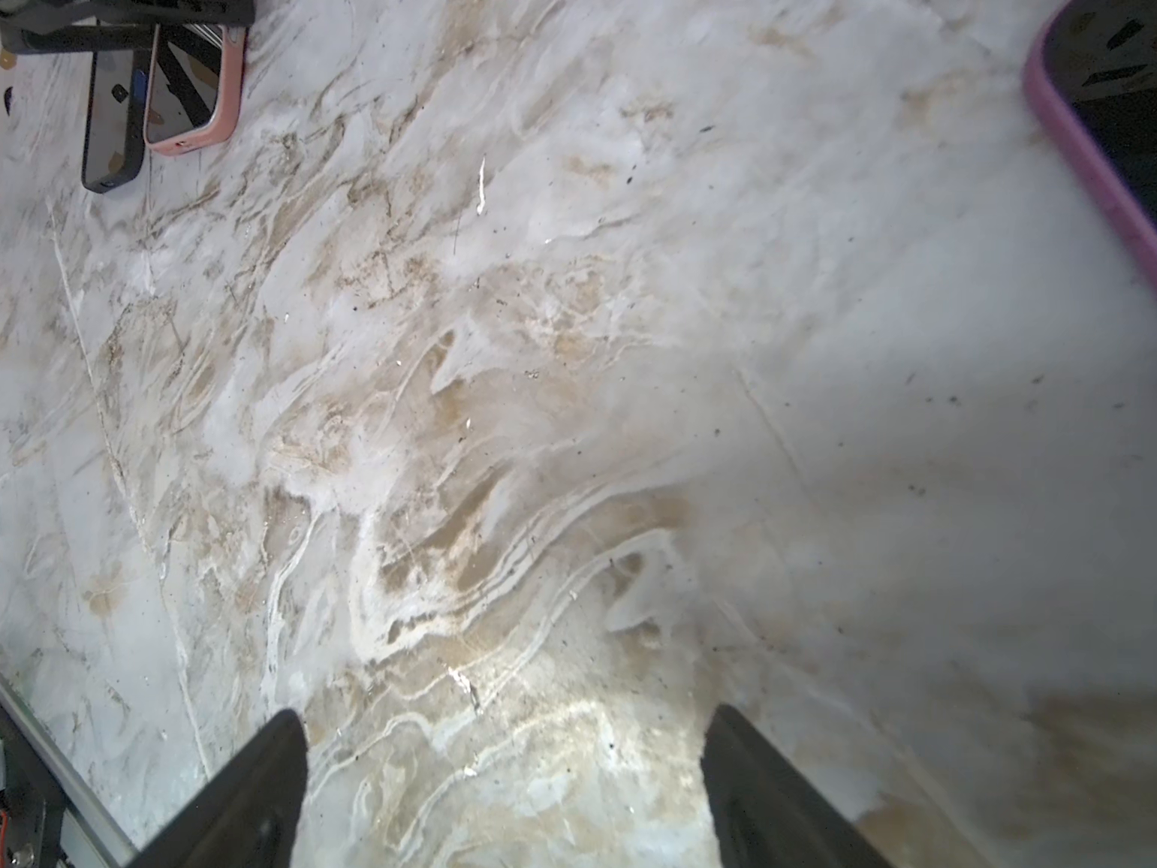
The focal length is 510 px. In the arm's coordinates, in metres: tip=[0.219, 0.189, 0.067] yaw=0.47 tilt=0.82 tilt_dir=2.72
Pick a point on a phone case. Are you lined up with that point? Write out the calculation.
Phone case: at (1099, 167)
Where the gripper would land if lowered vertically: (610, 667)
Gap right in the image ≈ 0.098 m
Gap up in the image ≈ 0.095 m
Image right, in the arm's axes = (cos(yaw), sin(yaw)) = (cos(0.47), sin(0.47)) = (0.892, 0.453)
Image up, in the arm's axes = (-sin(yaw), cos(yaw)) = (-0.453, 0.892)
Move = gap right × image right + gap up × image up = 0.098 × (0.892, 0.453) + 0.095 × (-0.453, 0.892) = (0.044, 0.129) m
New position = tip + move = (0.219, 0.189) + (0.044, 0.129) = (0.263, 0.318) m
Length of the move = √(0.044² + 0.129²) = 0.136 m
Lined up (within 0.02 m)? 0.136 ≥ 0.02, so no
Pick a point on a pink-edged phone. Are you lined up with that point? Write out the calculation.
Pink-edged phone: at (198, 54)
Where the gripper would land if lowered vertically: (610, 667)
Gap right in the image ≈ -0.209 m
Gap up in the image ≈ 0.265 m
Image right, in the arm's axes = (cos(yaw), sin(yaw)) = (cos(0.47), sin(0.47)) = (0.892, 0.453)
Image up, in the arm's axes = (-sin(yaw), cos(yaw)) = (-0.453, 0.892)
Move = gap right × image right + gap up × image up = -0.209 × (0.892, 0.453) + 0.265 × (-0.453, 0.892) = (-0.306, 0.142) m
New position = tip + move = (0.219, 0.189) + (-0.306, 0.142) = (-0.087, 0.331) m
Length of the move = √((-0.306)² + 0.142²) = 0.337 m
Lined up (within 0.02 m)? 0.337 ≥ 0.02, so no
